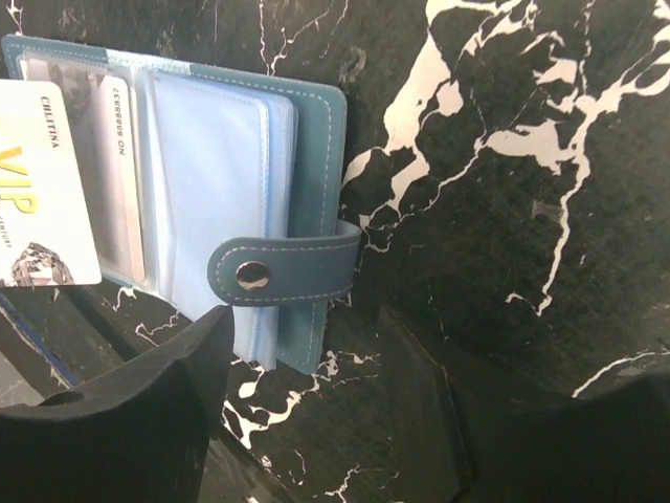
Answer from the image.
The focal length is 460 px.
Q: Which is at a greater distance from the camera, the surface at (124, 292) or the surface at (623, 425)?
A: the surface at (124, 292)
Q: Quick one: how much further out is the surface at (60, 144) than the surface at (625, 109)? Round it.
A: 2 inches
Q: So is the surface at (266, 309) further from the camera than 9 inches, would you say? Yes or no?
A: no
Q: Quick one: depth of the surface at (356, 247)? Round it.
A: 6 inches
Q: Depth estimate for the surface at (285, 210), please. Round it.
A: 5 inches
